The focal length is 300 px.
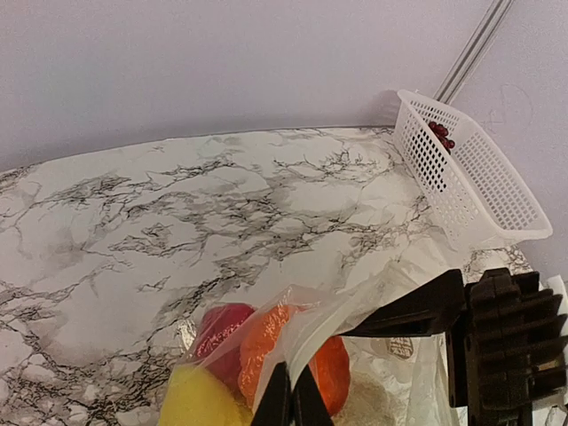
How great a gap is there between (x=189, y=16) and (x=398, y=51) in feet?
1.263

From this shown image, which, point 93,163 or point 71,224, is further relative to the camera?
point 93,163

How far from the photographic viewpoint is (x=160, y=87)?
1.130 feet

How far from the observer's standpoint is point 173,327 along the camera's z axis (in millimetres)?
250

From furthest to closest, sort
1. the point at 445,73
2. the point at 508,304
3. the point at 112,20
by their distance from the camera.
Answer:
the point at 445,73
the point at 112,20
the point at 508,304

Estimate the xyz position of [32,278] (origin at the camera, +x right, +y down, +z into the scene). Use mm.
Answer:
(-260, 60, 221)

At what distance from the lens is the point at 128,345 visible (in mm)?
225

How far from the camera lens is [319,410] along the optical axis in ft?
0.209

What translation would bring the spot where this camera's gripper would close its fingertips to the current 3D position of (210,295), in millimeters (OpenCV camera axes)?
(-78, 22, 189)

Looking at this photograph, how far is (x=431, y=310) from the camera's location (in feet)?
0.434

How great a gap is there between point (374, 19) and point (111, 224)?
48.2cm

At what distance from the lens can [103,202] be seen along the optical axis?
0.989 ft

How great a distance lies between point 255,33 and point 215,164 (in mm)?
188

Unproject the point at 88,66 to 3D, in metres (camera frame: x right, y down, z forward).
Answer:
(-0.238, -0.181, 0.268)

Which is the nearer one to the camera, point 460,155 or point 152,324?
point 152,324

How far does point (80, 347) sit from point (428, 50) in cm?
72.3

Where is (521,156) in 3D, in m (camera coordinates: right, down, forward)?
(0.511, -0.138, 0.515)

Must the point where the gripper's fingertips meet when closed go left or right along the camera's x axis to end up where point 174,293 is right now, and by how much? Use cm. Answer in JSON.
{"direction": "left", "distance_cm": 11.3}

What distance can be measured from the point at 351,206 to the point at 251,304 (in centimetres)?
21.1

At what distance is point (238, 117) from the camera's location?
45.1 centimetres

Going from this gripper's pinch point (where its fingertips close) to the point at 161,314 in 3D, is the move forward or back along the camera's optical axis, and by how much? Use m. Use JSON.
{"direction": "forward", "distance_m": 0.161}

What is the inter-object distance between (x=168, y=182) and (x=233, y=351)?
0.235m

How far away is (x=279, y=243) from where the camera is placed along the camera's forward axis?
34.5 cm

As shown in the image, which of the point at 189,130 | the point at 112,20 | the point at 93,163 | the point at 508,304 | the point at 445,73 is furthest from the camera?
the point at 445,73

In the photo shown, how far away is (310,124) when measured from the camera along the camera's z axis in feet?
1.767

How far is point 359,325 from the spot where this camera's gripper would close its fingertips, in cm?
7.4
